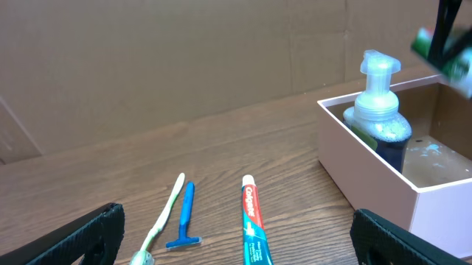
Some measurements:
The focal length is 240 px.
> Operator check: the bottle located at (374, 121) left or right of TCP?
Right, no doubt.
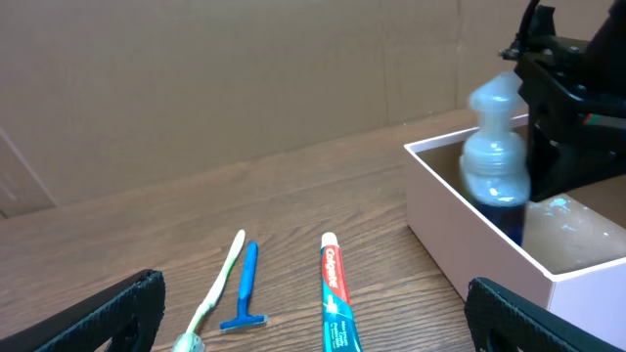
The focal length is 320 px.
> Operator check: the bottle left or right of TCP?
Right, no doubt.
